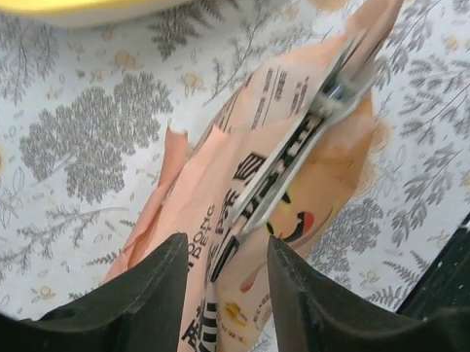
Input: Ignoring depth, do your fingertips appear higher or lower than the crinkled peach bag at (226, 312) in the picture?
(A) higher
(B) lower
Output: A
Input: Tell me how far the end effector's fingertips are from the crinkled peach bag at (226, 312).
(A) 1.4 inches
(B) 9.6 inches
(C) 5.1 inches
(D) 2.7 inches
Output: D
